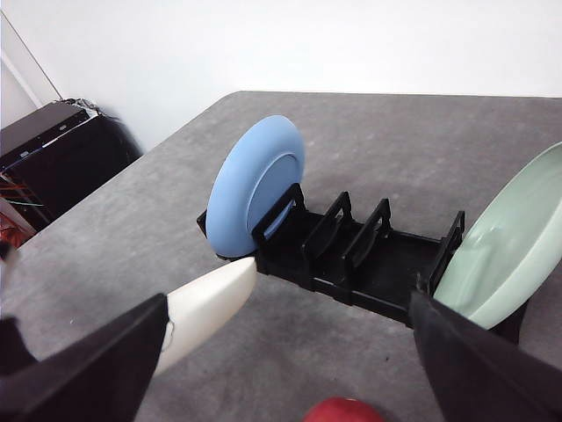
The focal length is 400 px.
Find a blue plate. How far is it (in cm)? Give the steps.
Location: (256, 184)
Edges: (211, 247), (293, 124)
Size in the image = √((293 - 211)² + (247 - 124)²) = 148 px
Real size ≈ 18.4 cm
Distance from the camera = focal length × real size / size in the image = 400 × 18.4 / 148 = 49.7 cm
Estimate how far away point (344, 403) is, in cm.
32.9
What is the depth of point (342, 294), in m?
0.459
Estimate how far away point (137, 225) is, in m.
0.735
